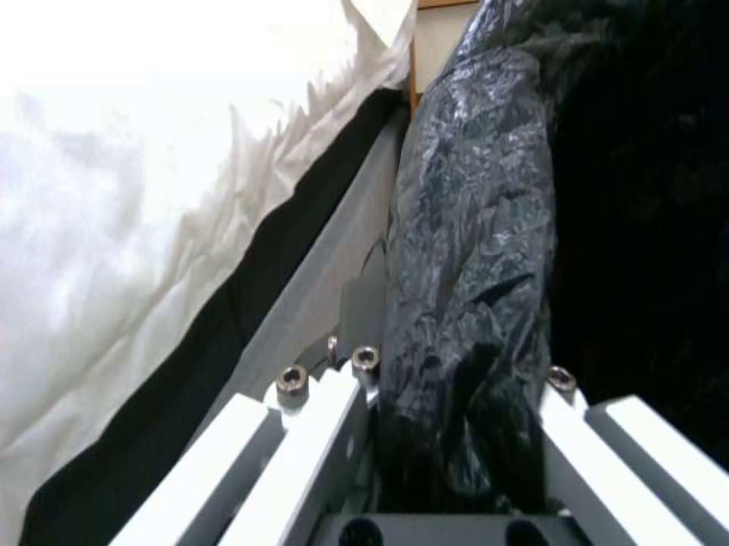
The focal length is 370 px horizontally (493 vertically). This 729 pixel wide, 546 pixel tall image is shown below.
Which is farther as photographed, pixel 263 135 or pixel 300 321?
pixel 300 321

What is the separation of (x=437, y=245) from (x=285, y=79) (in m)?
0.416

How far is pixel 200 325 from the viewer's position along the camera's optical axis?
0.421 meters

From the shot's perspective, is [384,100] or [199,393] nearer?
[199,393]

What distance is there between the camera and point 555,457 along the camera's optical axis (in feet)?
0.228

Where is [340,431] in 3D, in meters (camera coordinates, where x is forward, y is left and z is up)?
(0.076, 0.004, -0.025)

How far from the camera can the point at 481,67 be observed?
0.108 meters

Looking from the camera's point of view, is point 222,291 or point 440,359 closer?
point 440,359

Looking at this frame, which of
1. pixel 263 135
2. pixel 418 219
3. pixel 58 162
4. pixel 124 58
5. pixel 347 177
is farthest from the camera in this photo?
pixel 347 177

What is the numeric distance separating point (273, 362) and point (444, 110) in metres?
0.450

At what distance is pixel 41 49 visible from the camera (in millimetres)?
220

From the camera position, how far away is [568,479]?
67 millimetres

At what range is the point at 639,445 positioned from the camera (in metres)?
0.068

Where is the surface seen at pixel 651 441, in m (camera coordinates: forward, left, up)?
(0.068, -0.054, -0.024)

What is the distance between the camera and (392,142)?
103.8 cm

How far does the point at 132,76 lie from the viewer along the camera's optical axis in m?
0.269

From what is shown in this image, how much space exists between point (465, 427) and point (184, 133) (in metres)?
0.306

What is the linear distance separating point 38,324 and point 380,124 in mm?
933

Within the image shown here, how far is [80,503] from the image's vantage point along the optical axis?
30.0 cm

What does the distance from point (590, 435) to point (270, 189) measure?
16.61 inches

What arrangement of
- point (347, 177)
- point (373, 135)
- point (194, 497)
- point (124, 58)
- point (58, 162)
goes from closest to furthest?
point (194, 497), point (58, 162), point (124, 58), point (347, 177), point (373, 135)

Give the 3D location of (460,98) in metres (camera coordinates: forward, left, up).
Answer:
(0.106, -0.028, 0.038)

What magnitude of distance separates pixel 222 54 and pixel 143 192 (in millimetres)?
142
